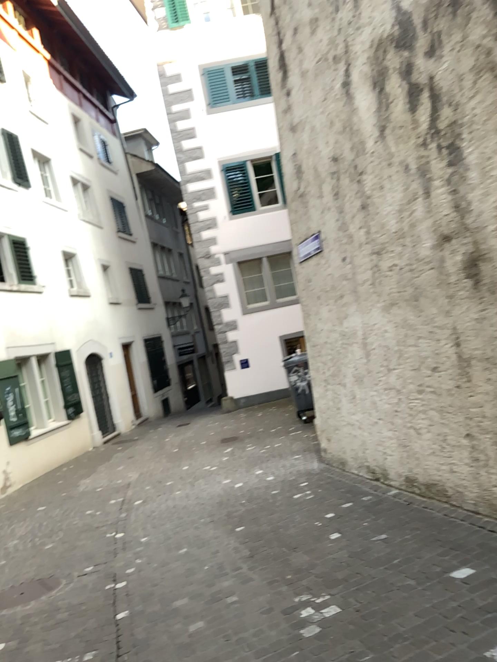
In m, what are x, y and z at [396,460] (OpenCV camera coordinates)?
(1.30, 1.20, 4.87)

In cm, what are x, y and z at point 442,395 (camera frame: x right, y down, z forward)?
(140, 52, 398)

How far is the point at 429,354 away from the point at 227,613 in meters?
2.22

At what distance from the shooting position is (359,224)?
4.84m

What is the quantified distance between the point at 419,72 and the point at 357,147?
1.08 meters

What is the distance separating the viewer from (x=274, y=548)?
430 cm

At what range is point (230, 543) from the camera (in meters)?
4.72

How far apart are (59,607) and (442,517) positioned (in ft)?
9.68

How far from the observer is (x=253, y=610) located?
3314 millimetres

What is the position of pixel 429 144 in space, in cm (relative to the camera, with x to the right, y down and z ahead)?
(119, -117, 362)

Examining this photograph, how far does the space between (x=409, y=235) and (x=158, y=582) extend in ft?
10.6

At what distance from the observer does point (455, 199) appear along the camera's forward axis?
11.3ft

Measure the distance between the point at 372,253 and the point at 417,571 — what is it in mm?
2508

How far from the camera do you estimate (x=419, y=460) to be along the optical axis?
14.6ft

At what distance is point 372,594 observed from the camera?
3.07 m

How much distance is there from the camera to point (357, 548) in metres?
3.82

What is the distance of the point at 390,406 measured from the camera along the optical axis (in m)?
4.84
